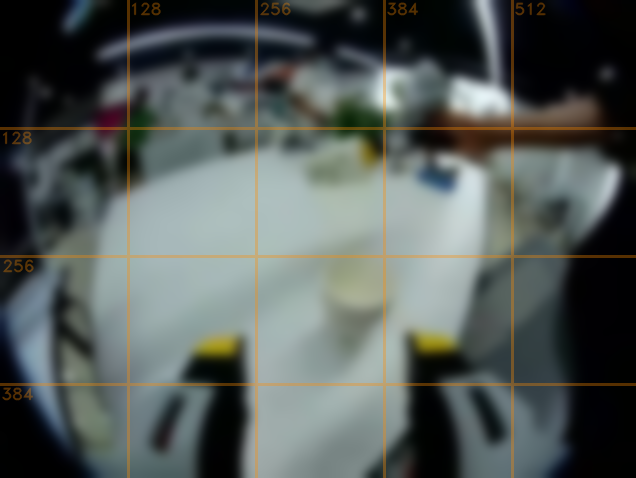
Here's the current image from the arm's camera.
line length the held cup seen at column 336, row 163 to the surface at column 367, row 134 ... 613 mm
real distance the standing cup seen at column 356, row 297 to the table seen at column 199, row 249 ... 344 mm
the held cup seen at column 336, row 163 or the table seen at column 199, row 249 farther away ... The table
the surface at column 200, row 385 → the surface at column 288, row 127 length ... 3482 mm
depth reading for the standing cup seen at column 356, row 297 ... 182 mm
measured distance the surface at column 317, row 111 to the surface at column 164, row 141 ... 1111 mm
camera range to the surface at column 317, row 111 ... 1400 mm
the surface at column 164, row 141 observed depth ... 724 mm
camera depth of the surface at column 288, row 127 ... 2979 mm
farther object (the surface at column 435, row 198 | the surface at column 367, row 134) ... The surface at column 367, row 134
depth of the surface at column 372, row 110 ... 728 mm
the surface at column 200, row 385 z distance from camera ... 54 mm
